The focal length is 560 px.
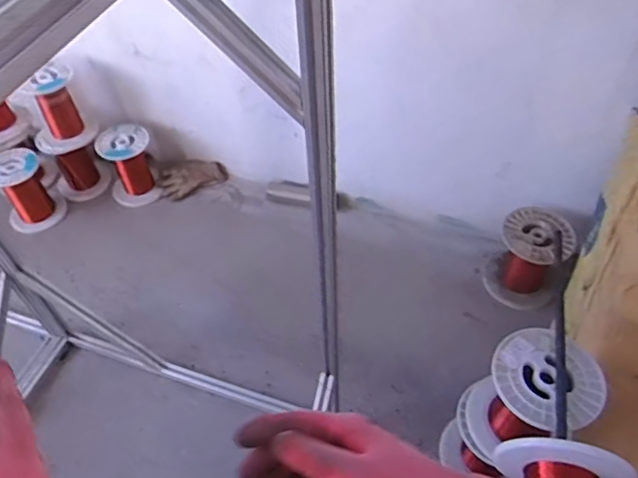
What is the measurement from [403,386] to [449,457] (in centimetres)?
20.5

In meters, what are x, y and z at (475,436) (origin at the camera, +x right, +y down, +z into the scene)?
(0.325, 0.409, 1.153)

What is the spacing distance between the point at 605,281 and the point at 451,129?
62.0 cm

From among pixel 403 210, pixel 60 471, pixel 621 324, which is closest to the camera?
pixel 621 324

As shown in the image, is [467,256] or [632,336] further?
[467,256]

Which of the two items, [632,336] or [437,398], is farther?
[437,398]

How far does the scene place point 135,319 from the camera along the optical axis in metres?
1.669

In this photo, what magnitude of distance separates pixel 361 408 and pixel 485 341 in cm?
41.4

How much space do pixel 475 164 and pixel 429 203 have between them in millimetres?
202

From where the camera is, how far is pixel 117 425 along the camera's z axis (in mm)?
1420

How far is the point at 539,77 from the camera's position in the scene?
4.436ft

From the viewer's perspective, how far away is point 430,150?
162.1 centimetres

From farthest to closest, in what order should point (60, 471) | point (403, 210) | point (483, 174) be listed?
point (403, 210) > point (483, 174) > point (60, 471)

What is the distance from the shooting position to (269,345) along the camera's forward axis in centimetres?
153.1

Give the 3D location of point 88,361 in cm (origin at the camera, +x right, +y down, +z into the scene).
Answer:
(-63.9, 34.0, 154.5)

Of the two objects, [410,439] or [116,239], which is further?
[116,239]

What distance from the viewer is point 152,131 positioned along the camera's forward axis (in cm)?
189.1

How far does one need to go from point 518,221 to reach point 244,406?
2.841 ft

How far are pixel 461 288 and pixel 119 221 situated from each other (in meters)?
1.144

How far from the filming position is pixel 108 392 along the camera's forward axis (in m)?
1.474

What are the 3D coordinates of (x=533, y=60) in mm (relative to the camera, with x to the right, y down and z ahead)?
(511, -425, 1327)

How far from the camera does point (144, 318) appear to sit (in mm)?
1677

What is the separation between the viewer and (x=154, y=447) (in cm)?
137.8
